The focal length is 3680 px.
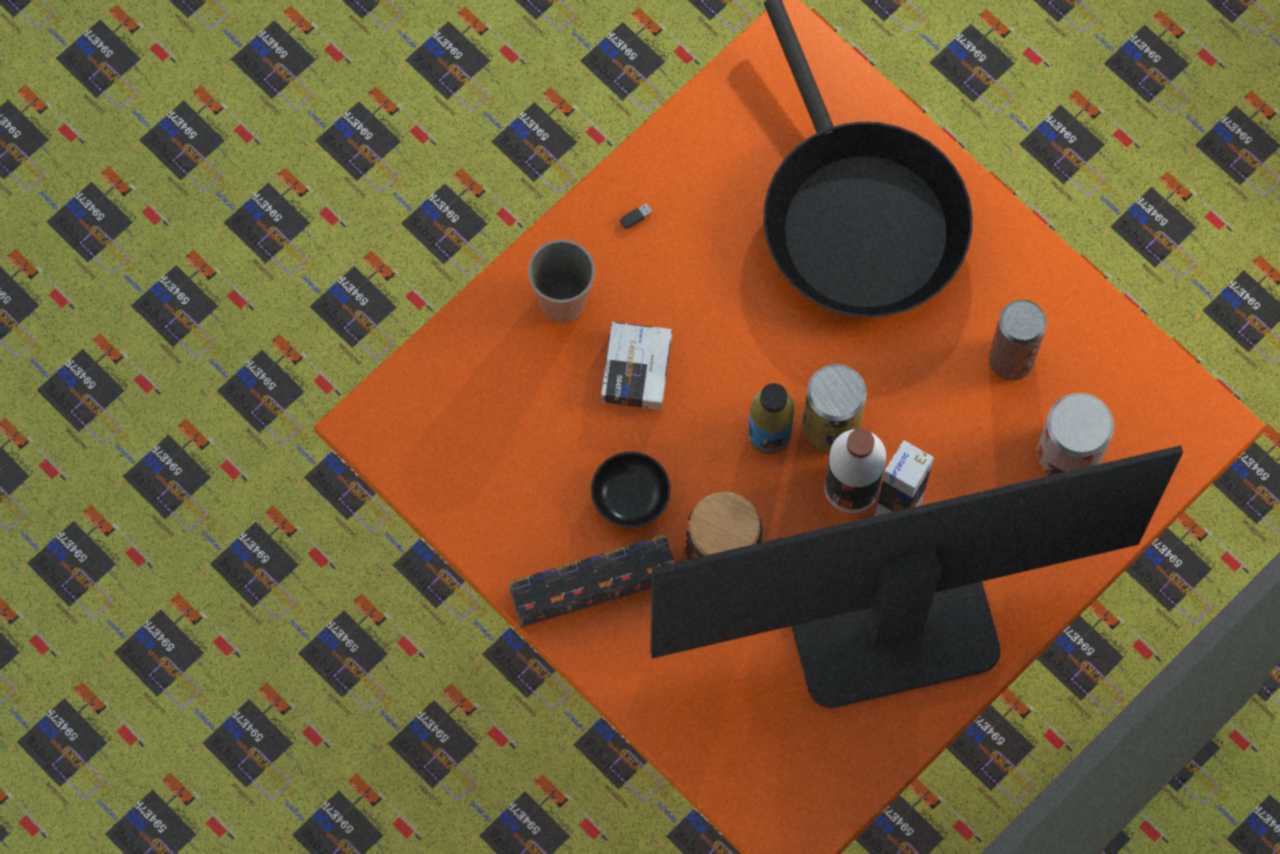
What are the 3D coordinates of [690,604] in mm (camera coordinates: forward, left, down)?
(3829, -52, 184)

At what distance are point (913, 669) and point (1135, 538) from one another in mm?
287

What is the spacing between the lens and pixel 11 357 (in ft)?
16.667

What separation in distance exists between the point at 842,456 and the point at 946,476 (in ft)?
0.619

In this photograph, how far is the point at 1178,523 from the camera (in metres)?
5.013

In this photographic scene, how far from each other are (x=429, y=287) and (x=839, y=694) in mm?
1256

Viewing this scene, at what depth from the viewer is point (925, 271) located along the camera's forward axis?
4237 millimetres

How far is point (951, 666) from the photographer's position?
408.8 cm

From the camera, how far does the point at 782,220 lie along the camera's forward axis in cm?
424.8

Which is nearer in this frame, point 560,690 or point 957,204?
point 957,204

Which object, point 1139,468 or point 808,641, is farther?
point 808,641

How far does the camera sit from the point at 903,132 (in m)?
4.248

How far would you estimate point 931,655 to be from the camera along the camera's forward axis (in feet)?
13.424

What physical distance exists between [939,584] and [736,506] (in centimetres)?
24.0

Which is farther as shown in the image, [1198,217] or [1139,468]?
[1198,217]

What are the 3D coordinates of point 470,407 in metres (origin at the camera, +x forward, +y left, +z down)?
(4.189, 0.193, -0.022)

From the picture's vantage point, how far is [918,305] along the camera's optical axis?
418.1 cm

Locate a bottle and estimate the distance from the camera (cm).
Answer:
(855,470), 402.6 cm
